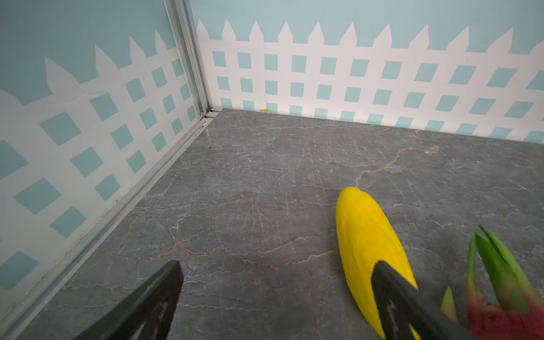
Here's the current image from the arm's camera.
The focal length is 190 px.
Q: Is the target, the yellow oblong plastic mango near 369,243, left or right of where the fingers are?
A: Right
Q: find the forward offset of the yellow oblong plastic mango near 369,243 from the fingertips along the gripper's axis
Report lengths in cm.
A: 5.4 cm
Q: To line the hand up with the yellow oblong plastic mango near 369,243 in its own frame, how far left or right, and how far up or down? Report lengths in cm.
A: Right by 8.2 cm, down by 4.1 cm
